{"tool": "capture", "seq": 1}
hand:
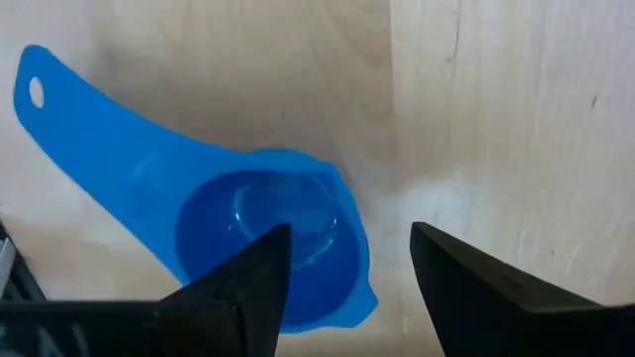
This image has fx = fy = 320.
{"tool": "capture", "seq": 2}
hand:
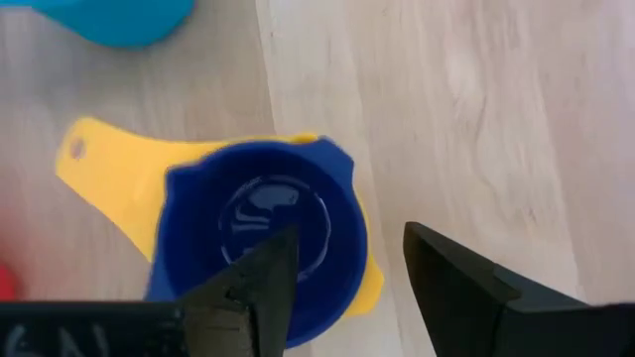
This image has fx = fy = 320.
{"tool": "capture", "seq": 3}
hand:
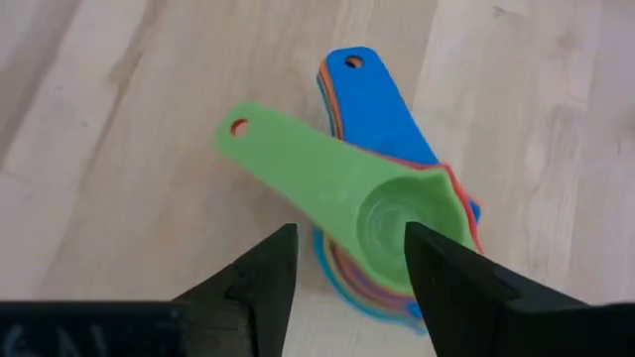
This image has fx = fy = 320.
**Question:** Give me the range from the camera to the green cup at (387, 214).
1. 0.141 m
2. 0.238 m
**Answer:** 1. 0.141 m

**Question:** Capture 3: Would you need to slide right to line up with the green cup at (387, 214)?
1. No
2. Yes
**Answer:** 2. Yes

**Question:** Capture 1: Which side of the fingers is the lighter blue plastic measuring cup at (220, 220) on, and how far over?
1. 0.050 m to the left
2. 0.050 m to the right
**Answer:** 1. 0.050 m to the left

